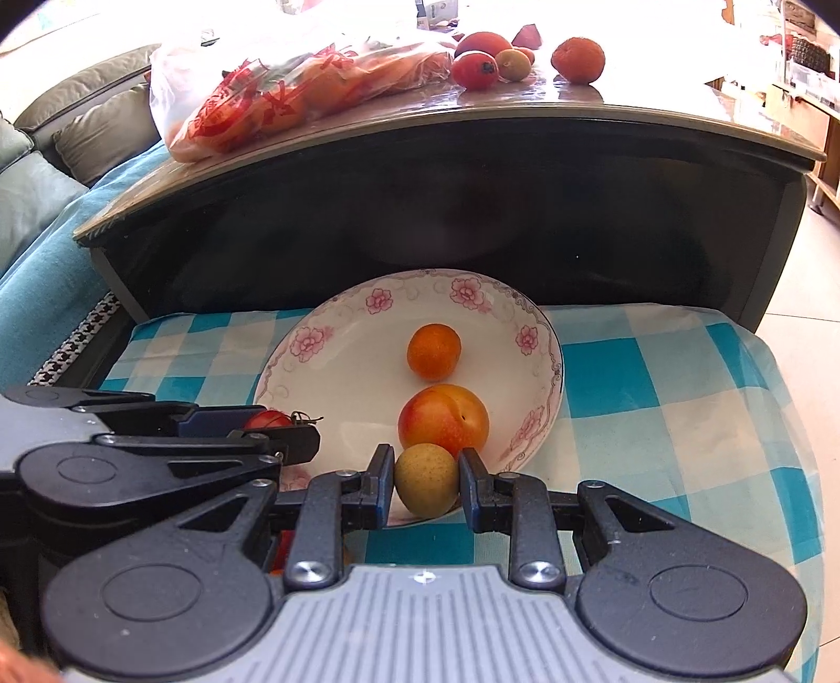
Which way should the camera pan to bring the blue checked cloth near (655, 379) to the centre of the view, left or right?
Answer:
right
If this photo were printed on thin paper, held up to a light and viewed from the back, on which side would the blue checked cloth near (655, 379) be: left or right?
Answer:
left
